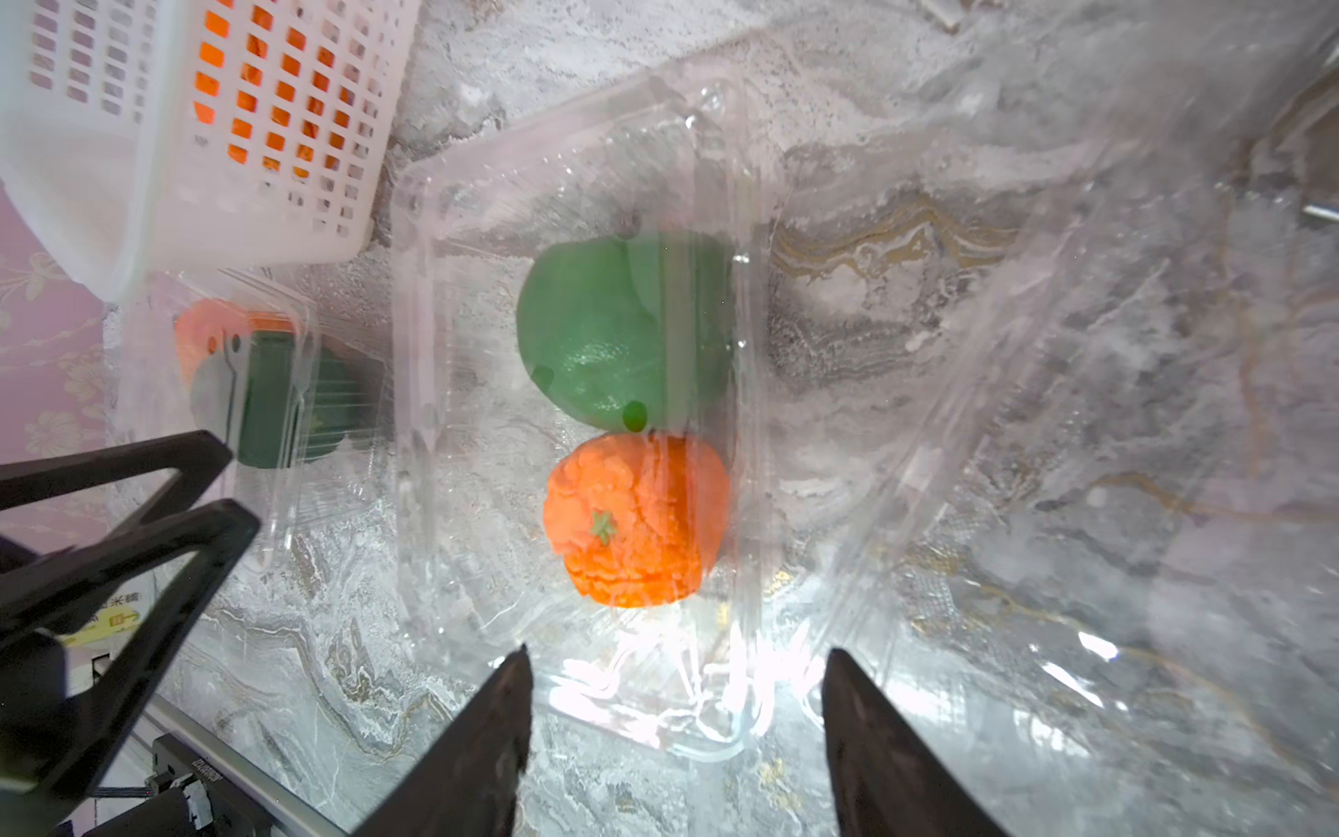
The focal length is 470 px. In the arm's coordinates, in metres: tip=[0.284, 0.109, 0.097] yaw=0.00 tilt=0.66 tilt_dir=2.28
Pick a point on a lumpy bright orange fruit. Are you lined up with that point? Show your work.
Lumpy bright orange fruit: at (639, 492)
Where the gripper would land, going straight down: (780, 562)
Offset right in the image ≈ -0.032 m
Offset up in the image ≈ 0.028 m
Image right, in the arm's axes = (cos(yaw), sin(yaw)) = (cos(0.00), sin(0.00)) = (1.000, 0.000)
Image up, in the arm's axes = (-sin(yaw), cos(yaw)) = (0.000, 1.000)
Move = offset right * image right + offset up * image up = -0.032 * (1.000, 0.000) + 0.028 * (0.000, 1.000) = (-0.032, 0.028) m
New position = tip + move = (0.284, 0.109) + (-0.032, 0.028) = (0.252, 0.137) m
Distance to move = sqrt((-0.032)^2 + 0.028^2) = 0.043 m
Lined up (within 0.02 m)? 0.043 >= 0.02, so no
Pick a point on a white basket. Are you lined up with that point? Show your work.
White basket: at (197, 120)
Where the gripper would land, going straight down: (780, 562)
Offset right in the image ≈ -0.203 m
Offset up in the image ≈ 0.155 m
Image right, in the arm's axes = (cos(yaw), sin(yaw)) = (cos(0.00), sin(0.00)) = (1.000, 0.000)
Image up, in the arm's axes = (-sin(yaw), cos(yaw)) = (0.000, 1.000)
Move = offset right * image right + offset up * image up = -0.203 * (1.000, 0.000) + 0.155 * (0.000, 1.000) = (-0.203, 0.155) m
New position = tip + move = (0.284, 0.109) + (-0.203, 0.155) = (0.081, 0.264) m
Distance to move = sqrt((-0.203)^2 + 0.155^2) = 0.255 m
Lined up (within 0.02 m)? 0.255 >= 0.02, so no
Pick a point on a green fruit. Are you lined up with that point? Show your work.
Green fruit: at (625, 309)
Where the gripper would land, going straight down: (780, 562)
Offset right in the image ≈ -0.032 m
Offset up in the image ≈ 0.079 m
Image right, in the arm's axes = (cos(yaw), sin(yaw)) = (cos(0.00), sin(0.00)) = (1.000, 0.000)
Image up, in the arm's axes = (-sin(yaw), cos(yaw)) = (0.000, 1.000)
Move = offset right * image right + offset up * image up = -0.032 * (1.000, 0.000) + 0.079 * (0.000, 1.000) = (-0.032, 0.079) m
New position = tip + move = (0.284, 0.109) + (-0.032, 0.079) = (0.252, 0.188) m
Distance to move = sqrt((-0.032)^2 + 0.079^2) = 0.085 m
Lined up (within 0.02 m)? 0.085 >= 0.02, so no
